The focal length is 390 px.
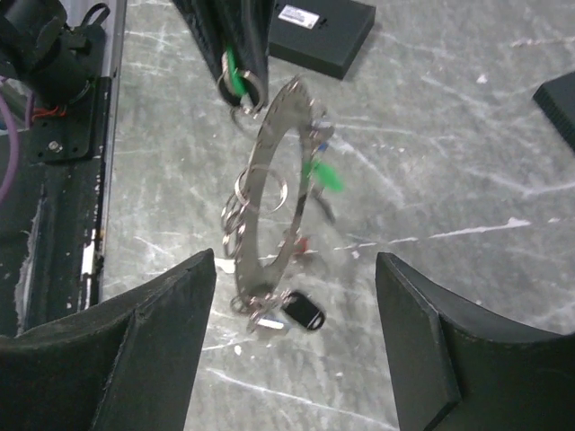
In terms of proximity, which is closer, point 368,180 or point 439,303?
point 439,303

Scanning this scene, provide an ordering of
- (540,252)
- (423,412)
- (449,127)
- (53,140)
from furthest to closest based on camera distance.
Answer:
(53,140)
(449,127)
(540,252)
(423,412)

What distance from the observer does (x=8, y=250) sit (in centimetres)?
42.0

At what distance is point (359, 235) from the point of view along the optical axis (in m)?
0.388

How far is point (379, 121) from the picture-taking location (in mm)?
433

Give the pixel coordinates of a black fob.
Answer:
[304, 311]

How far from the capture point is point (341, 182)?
41.1cm

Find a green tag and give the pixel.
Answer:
[319,172]

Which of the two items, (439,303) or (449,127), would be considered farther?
(449,127)

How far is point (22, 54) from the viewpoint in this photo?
0.381 m

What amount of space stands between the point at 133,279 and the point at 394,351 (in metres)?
0.340

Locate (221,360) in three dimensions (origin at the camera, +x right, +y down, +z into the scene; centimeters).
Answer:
(-6.0, 13.3, 36.1)

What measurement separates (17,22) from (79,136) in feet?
0.418

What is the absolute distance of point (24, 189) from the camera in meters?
0.445

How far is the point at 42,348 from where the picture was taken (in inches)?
2.34

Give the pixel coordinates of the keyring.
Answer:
(267,189)

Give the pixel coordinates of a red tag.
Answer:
(301,244)

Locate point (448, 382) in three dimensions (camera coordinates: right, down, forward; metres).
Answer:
(0.030, 0.031, 0.070)

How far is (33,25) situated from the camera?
0.374 m

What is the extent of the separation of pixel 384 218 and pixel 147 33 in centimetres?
39.4

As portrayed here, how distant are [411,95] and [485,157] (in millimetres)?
109
